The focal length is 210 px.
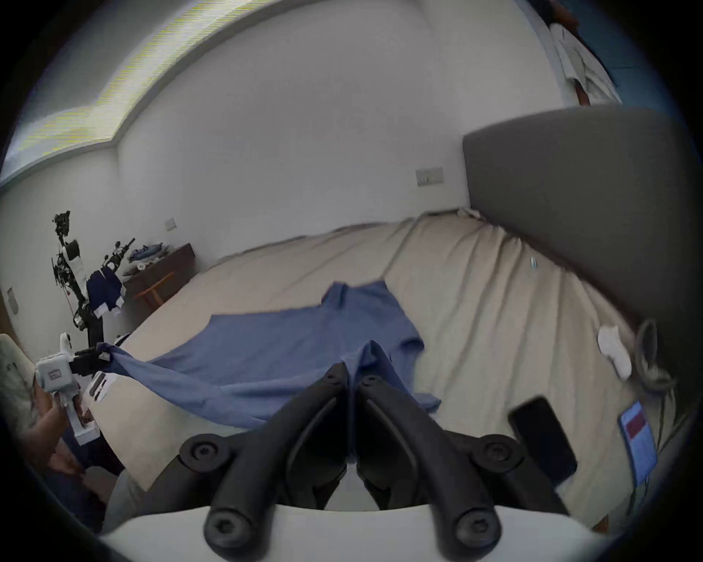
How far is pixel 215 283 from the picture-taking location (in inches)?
39.90

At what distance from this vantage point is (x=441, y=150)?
40.69 inches

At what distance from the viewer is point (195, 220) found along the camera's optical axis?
139.8cm

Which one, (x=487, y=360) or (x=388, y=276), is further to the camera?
(x=388, y=276)

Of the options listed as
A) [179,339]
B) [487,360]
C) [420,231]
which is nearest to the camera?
[487,360]

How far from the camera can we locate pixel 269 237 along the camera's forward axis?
1.434 m

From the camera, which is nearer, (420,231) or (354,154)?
(420,231)

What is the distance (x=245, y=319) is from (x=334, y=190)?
973mm

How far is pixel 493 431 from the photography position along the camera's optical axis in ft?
0.635

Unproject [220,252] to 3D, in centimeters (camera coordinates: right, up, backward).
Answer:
(-109.8, 24.7, -152.5)

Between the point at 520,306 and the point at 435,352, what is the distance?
246mm

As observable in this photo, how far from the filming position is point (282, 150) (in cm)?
112.1

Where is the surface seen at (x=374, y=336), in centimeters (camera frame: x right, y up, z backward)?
(4.8, -11.4, -41.8)

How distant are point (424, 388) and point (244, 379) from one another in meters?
0.361

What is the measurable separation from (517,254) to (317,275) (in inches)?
28.53

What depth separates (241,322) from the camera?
58.9 cm

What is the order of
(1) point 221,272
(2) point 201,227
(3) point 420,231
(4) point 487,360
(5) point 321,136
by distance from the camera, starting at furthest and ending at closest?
1. (2) point 201,227
2. (1) point 221,272
3. (5) point 321,136
4. (3) point 420,231
5. (4) point 487,360

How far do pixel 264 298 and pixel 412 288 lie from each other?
499 millimetres

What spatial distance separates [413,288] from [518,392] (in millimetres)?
372

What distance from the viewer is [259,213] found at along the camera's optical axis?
1.347 metres

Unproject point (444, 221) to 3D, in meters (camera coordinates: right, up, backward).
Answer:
(0.507, 0.326, -1.036)

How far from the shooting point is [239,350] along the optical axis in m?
0.470

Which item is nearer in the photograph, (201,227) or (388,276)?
(388,276)
